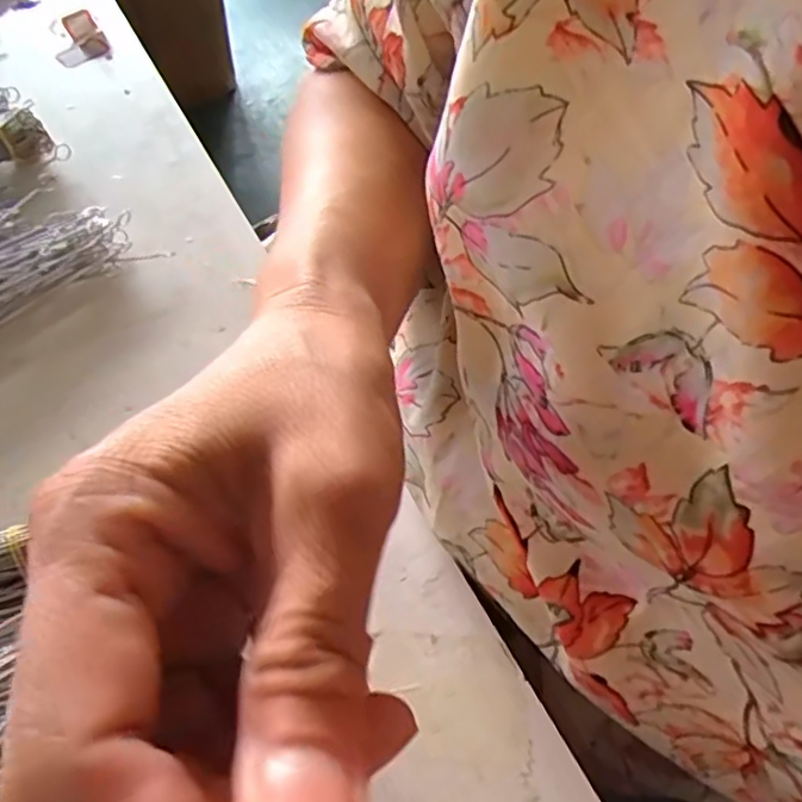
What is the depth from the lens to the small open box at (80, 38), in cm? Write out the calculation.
Opposite edges: (79, 9), (79, 65)
Real size parallel to the image plane ≈ 4.1 cm
Size in pixels = 65 − 9 = 56 px
Focal length ≈ 690 px
Distance = focal length × real size / size in pixels = 690 × 4.1 / 56 = 50.5 cm
